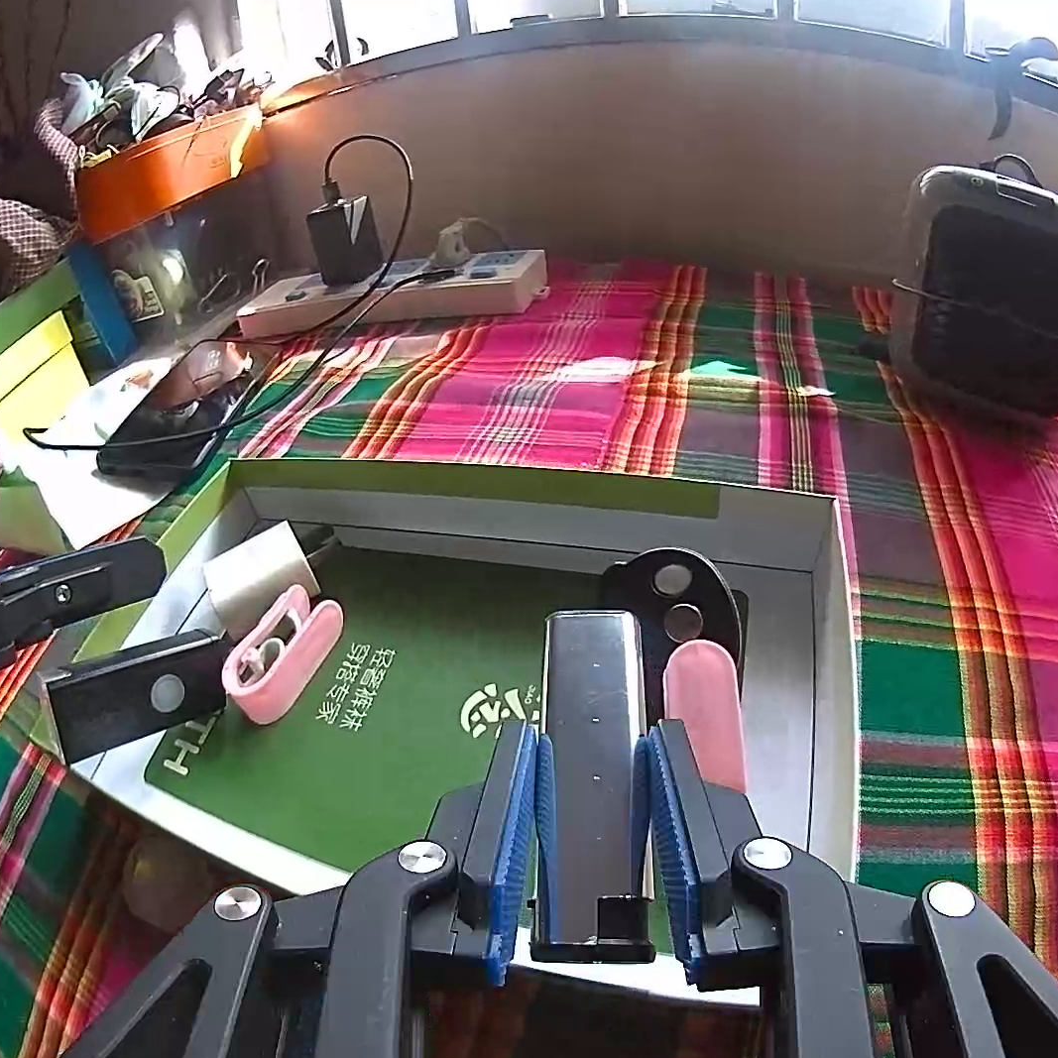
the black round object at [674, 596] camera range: 17.0 centimetres.
